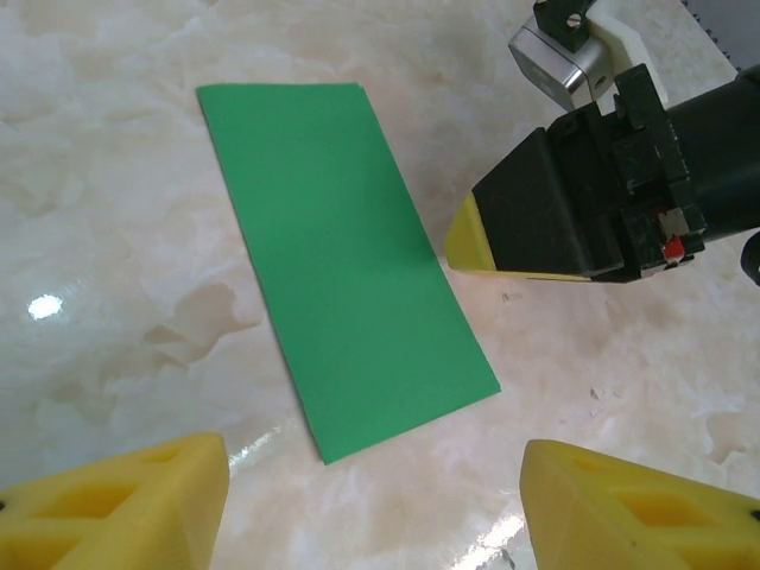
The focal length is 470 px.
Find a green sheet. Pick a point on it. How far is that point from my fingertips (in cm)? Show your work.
Where the fingertips would meet: at (376, 459), depth ≈ 9.4 cm
Green sheet: at (384, 355), depth ≈ 21.8 cm
Ahead = object depth - fingertip depth = 21.8 - 9.4 = 12.4 cm
Right of the fingertips ≈ 0.5 cm
Down from the fingertips ≈ -0.3 cm
Straight-line distance = √(ahead² + right² + down²) = √(12.4² + 0.5² + (-0.3)²) = 12.4 cm
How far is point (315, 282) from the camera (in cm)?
21.9
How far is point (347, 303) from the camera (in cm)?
22.1
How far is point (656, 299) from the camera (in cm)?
30.5
